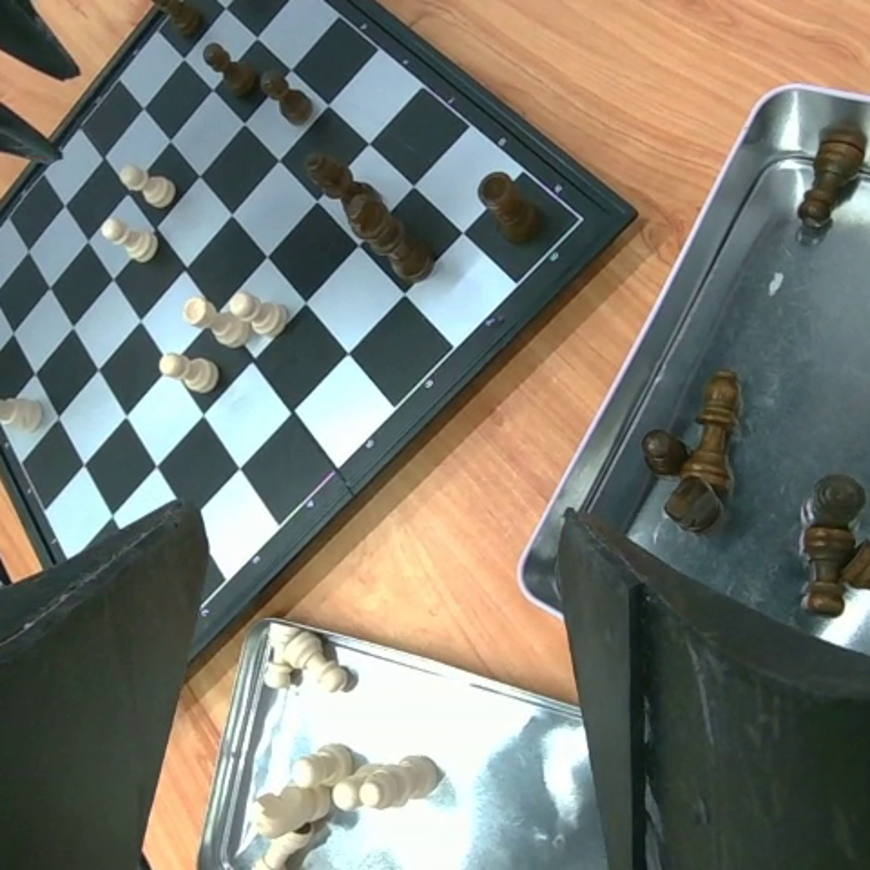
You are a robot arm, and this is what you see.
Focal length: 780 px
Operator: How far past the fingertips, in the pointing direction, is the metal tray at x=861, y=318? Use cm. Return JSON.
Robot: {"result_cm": 12.2}
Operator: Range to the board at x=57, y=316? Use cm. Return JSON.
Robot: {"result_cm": 43.1}
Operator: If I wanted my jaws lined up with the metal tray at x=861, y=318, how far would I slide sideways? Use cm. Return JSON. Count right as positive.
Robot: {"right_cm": 16.4}
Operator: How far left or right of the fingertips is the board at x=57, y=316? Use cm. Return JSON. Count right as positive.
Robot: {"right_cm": -19.1}
